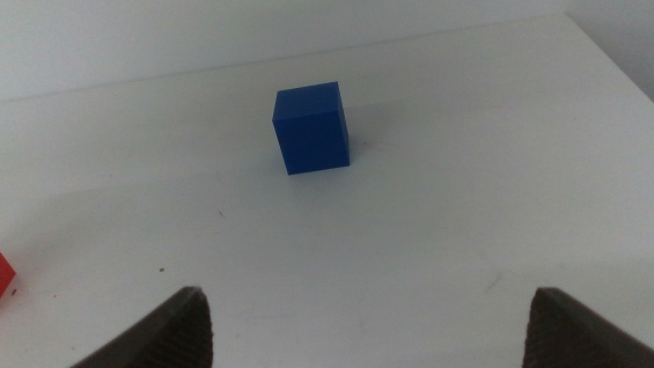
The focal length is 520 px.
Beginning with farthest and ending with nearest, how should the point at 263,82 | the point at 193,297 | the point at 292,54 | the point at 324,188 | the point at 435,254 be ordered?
the point at 292,54
the point at 263,82
the point at 324,188
the point at 435,254
the point at 193,297

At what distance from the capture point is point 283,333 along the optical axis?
0.29 meters

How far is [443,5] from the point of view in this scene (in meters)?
0.60

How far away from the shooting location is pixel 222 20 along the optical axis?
2.043ft

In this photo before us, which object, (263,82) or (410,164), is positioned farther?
(263,82)

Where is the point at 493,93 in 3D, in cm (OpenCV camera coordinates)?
(15.2, -8.3, 47.4)

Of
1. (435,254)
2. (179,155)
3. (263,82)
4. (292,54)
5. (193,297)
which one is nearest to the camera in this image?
(193,297)

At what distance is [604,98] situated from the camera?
16.87 inches

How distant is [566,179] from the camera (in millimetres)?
354

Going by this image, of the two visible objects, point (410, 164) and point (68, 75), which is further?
point (68, 75)

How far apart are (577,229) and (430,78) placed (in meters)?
0.25

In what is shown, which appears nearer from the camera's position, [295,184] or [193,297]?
[193,297]

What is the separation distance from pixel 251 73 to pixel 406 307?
41.1 centimetres

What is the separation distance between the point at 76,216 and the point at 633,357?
431mm

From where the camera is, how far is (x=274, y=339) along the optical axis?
29.3 centimetres

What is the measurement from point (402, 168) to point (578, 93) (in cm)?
17.4

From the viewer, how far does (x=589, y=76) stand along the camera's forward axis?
0.46 meters

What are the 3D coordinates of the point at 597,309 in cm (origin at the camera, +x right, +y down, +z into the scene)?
(13.9, 6.4, 26.6)

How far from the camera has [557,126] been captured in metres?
0.41

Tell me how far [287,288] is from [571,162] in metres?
0.22

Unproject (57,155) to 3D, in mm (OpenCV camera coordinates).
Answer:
(-267, -28, 531)

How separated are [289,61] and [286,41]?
26 millimetres

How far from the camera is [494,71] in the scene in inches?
19.99
